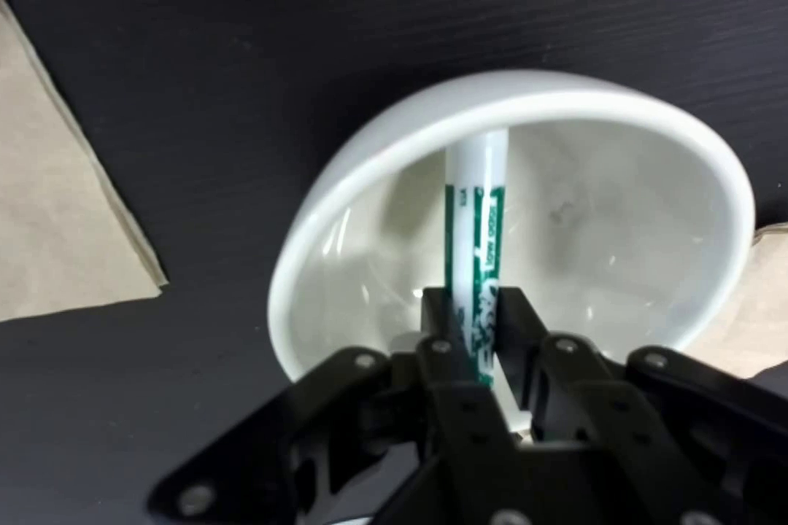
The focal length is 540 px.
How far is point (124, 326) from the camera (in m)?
0.217
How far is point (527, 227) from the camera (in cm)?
18.7
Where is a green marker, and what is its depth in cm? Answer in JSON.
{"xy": [477, 240], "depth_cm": 14.5}
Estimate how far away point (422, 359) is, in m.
0.122
